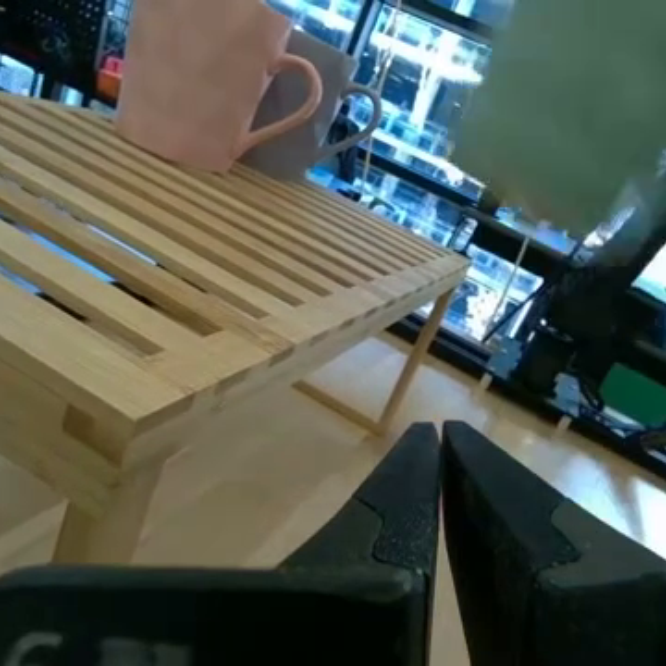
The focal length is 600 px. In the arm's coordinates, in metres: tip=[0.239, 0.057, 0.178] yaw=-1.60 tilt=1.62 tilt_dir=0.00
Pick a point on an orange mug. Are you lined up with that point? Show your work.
Orange mug: pixel (208, 45)
Spot straight below the gripper: (384, 536)
Gap right in the picture: about -0.138 m
Gap up in the picture: about 0.249 m
Picture right, in the arm's axes = (cos(yaw), sin(yaw)) = (cos(-1.60), sin(-1.60)) = (-0.029, -1.000)
Picture up, in the arm's axes = (-sin(yaw), cos(yaw)) = (1.000, -0.029)
Move = gap right * picture right + gap up * picture up = -0.138 * (-0.029, -1.000) + 0.249 * (1.000, -0.029) = (0.253, 0.131) m
Target = tip + move = (0.239, 0.057) + (0.253, 0.131) = (0.492, 0.188) m
Distance to move = sqrt(0.253^2 + 0.131^2) = 0.285 m
Lined up (within 0.02 m)? 0.285 >= 0.02, so no
